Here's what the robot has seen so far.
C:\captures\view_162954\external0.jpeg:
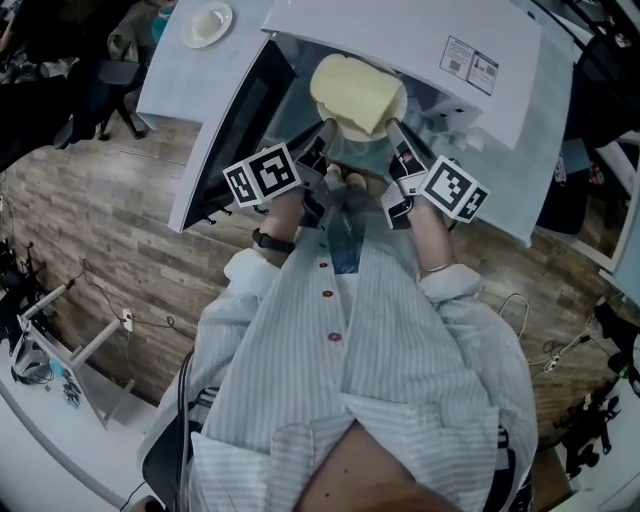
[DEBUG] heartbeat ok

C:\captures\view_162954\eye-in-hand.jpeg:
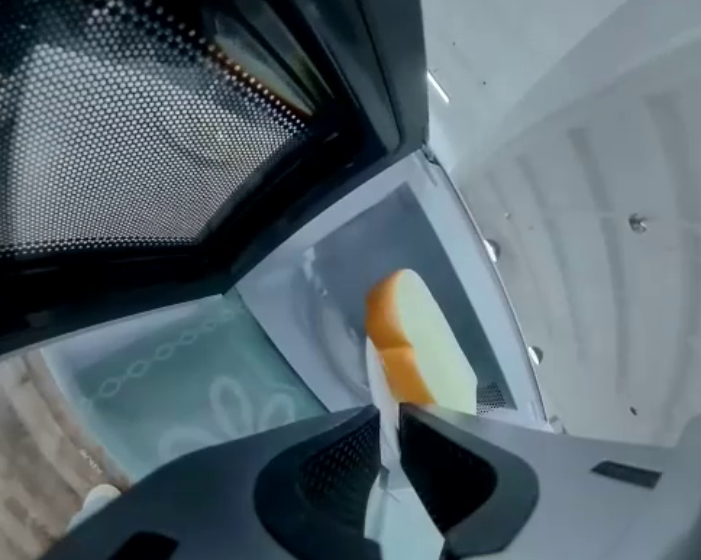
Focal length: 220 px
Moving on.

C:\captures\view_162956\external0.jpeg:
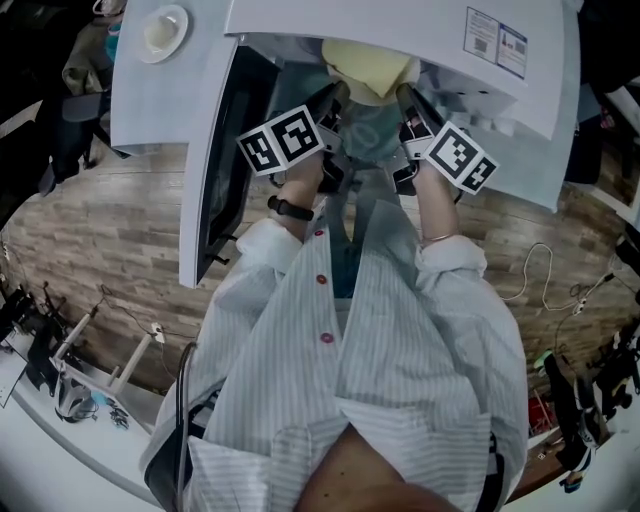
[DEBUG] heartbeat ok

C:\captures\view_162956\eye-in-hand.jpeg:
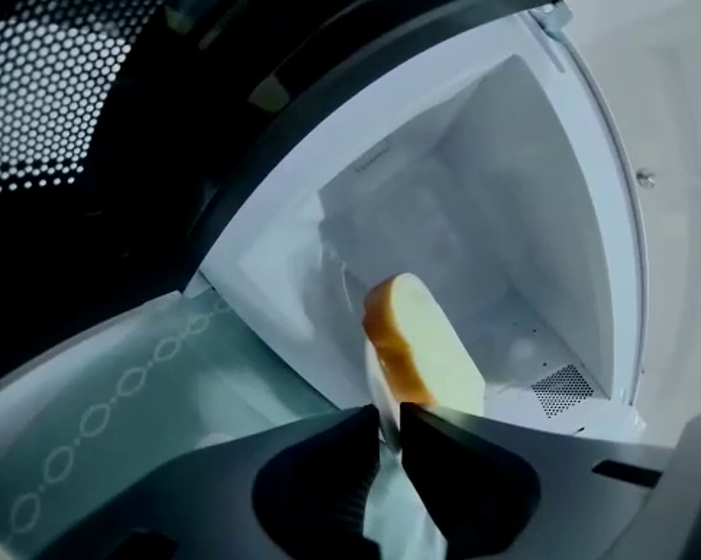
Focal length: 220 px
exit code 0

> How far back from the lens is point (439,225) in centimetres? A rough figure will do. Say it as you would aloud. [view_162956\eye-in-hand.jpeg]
thirty-four centimetres
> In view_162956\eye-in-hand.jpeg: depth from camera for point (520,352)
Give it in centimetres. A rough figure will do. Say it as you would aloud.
twenty-three centimetres
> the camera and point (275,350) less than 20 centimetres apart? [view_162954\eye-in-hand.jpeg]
no
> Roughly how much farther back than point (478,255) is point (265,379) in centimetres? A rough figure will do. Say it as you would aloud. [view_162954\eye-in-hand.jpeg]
six centimetres
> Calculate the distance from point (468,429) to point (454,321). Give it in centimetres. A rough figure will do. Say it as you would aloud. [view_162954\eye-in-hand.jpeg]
fourteen centimetres
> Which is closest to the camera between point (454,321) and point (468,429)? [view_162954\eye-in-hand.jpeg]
point (468,429)
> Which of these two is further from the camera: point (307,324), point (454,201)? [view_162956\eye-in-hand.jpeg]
point (454,201)
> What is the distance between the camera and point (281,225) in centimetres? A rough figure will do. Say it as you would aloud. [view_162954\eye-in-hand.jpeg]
seventeen centimetres
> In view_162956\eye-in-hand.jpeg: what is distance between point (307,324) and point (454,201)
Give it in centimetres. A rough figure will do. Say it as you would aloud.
thirty centimetres
